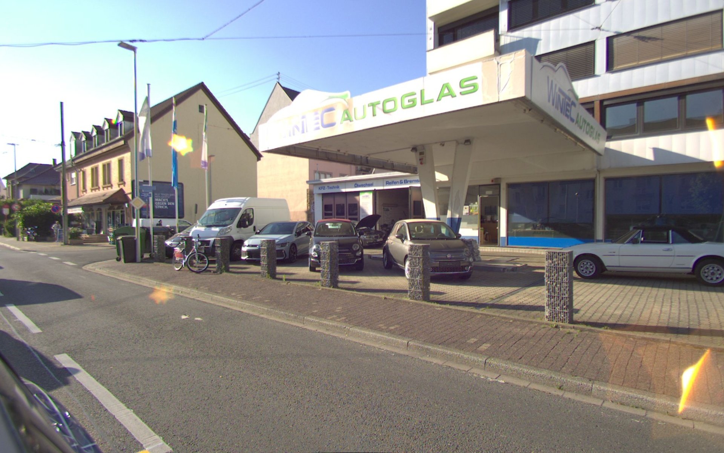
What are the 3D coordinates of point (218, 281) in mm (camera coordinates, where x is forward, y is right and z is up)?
(9875, -3605, -1419)

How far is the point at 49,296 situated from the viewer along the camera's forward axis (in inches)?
331

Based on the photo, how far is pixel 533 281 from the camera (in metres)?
8.85

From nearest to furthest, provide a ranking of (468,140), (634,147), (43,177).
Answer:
(468,140) < (634,147) < (43,177)

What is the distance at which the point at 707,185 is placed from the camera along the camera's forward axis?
12659 mm

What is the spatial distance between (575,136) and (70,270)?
711 inches

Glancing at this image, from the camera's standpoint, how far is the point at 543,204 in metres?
15.9

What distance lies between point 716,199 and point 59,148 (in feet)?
122

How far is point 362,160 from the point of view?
50.9ft

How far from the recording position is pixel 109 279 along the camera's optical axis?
11.4 m

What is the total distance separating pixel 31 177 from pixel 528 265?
259 ft

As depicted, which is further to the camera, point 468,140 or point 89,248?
point 89,248

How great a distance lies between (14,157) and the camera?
1355 inches

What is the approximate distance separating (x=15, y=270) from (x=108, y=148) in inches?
773

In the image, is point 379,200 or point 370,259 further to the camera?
point 379,200

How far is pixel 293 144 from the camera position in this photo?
35.4 feet

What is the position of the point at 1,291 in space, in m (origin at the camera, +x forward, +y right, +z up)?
(9.01, -8.50, -1.54)

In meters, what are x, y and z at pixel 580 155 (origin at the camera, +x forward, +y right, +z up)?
(14.34, 8.56, 2.57)

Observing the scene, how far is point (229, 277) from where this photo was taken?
10.4m

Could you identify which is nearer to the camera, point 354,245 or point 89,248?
point 354,245

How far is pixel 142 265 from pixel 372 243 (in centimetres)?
1064

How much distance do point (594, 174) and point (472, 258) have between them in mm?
9051

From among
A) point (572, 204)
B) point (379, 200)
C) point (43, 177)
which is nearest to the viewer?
point (572, 204)
